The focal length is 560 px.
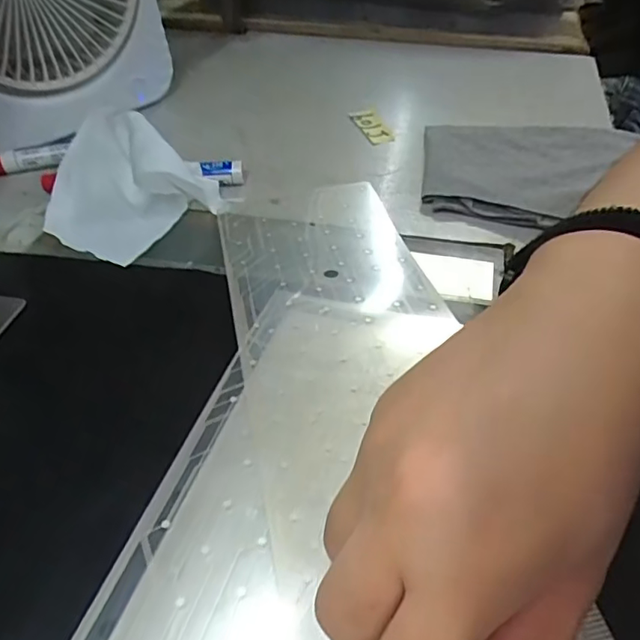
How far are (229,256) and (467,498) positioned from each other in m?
0.237

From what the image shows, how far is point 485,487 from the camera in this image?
138mm

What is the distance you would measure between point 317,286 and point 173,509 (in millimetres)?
145

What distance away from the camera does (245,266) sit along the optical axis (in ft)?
1.081

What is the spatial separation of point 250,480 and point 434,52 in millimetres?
553

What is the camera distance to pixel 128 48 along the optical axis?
45.8cm

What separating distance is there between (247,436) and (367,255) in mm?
149

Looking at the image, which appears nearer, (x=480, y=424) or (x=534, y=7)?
(x=480, y=424)

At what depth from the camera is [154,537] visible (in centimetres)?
20.9

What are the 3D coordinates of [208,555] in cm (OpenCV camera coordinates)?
(-4.0, 8.5, 20.2)

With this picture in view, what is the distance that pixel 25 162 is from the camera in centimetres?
41.7

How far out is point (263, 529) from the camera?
0.677 ft

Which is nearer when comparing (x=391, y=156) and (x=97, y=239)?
(x=97, y=239)

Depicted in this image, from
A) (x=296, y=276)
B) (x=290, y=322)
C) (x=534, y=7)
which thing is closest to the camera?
(x=290, y=322)

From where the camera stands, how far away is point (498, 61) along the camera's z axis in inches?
24.05

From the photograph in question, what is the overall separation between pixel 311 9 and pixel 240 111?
258 mm

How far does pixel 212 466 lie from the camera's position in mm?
229

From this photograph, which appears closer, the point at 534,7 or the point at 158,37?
the point at 158,37

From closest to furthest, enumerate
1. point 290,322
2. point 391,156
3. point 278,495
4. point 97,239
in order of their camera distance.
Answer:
point 278,495
point 290,322
point 97,239
point 391,156

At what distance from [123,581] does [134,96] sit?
0.410 meters

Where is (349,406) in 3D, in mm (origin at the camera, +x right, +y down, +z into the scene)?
(13, 39, 247)

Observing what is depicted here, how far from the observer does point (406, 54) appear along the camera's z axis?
61.8 cm

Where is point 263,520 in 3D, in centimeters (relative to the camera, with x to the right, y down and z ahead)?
(-2.1, 7.5, 20.9)
